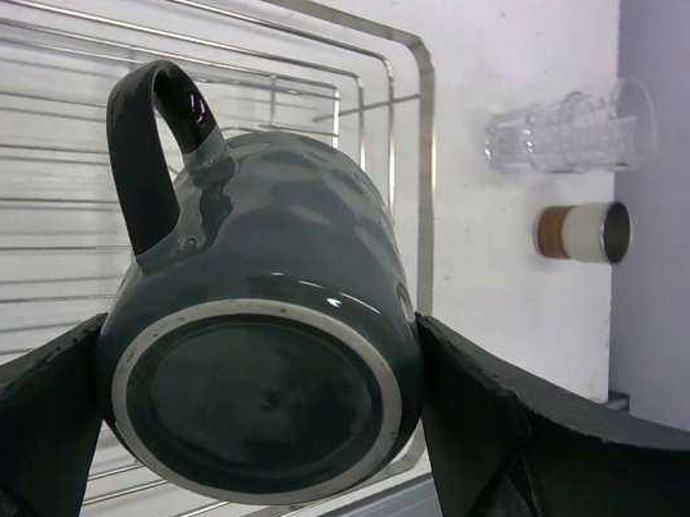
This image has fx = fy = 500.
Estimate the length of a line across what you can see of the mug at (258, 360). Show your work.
Physical span ≈ 11.0 cm
Edge pixels: (252, 503), (270, 132)
Span in pixels = √((270 - 252)² + (503 - 132)²) = 371 px
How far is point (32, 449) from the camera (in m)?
0.09
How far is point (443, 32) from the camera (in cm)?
52.2
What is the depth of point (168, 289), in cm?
10.9
